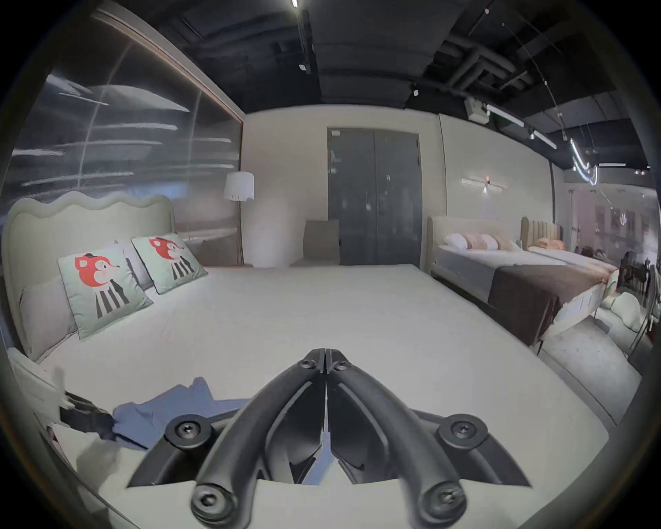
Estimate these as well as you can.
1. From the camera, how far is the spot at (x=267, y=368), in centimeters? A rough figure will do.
Somewhere near 39 cm.
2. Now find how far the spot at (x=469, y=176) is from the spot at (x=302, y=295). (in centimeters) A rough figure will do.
Around 346 cm, point to point.
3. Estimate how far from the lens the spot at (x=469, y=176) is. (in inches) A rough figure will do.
It's 101 in away.
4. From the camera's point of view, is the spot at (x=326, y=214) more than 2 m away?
Yes
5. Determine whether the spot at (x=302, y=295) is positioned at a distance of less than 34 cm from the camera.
No
